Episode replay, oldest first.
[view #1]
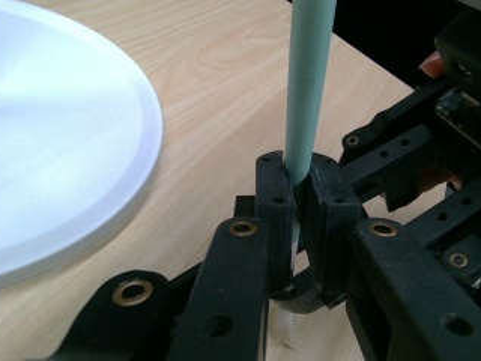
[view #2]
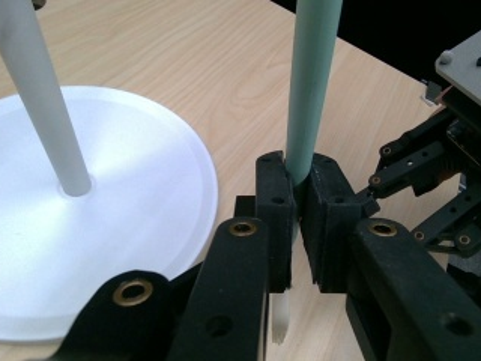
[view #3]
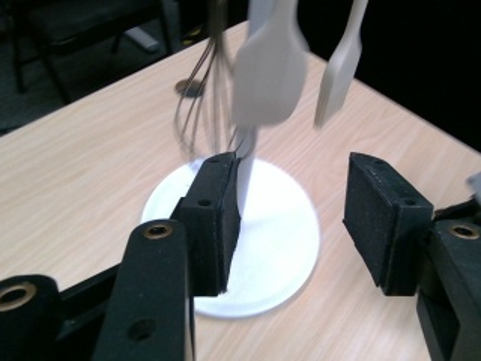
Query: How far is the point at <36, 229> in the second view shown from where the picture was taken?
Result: Approximately 9.1 inches
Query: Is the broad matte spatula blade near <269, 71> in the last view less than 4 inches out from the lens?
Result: Nope
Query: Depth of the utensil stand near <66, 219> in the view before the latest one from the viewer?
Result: Approximately 9.4 inches
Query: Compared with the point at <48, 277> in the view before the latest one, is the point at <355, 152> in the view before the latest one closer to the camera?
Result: Nope
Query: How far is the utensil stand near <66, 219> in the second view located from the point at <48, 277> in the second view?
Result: Approximately 1.6 inches
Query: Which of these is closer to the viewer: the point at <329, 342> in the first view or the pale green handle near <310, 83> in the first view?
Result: The pale green handle near <310, 83> in the first view
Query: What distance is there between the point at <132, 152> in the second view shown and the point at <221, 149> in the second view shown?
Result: Approximately 3.1 inches
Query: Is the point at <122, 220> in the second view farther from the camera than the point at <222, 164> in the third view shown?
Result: Yep
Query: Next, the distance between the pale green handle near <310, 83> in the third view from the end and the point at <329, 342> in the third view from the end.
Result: Approximately 6.4 inches
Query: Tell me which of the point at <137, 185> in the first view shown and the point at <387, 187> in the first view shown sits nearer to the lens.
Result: The point at <387, 187> in the first view shown
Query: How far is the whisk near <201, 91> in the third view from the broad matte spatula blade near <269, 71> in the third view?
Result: Approximately 13.6 inches
